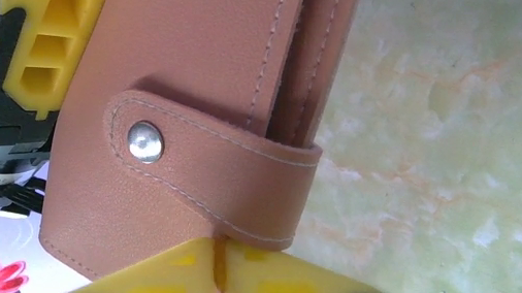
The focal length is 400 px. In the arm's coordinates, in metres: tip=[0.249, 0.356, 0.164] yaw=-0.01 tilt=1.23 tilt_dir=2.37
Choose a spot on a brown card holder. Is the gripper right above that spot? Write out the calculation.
Brown card holder: pixel (188, 45)
Spot straight below the gripper: right of the image
Offset right in the image ~ 0.011 m (measured in the arm's xy plane; from this camera angle, the point appears left of the landing spot)
Offset up in the image ~ 0.045 m
Image right, in the arm's axes = (cos(yaw), sin(yaw)) = (cos(-0.01), sin(-0.01)) = (1.000, -0.010)
Image up, in the arm's axes = (-sin(yaw), cos(yaw)) = (0.010, 1.000)
Move = offset right * image right + offset up * image up = 0.011 * (1.000, -0.010) + 0.045 * (0.010, 1.000) = (0.011, 0.045) m
Goal = tip + move = (0.249, 0.356) + (0.011, 0.045) = (0.260, 0.401) m
Distance to move = sqrt(0.011**2 + 0.045**2) = 0.046 m
Lined up (within 0.02 m)? 0.046 >= 0.02, so no
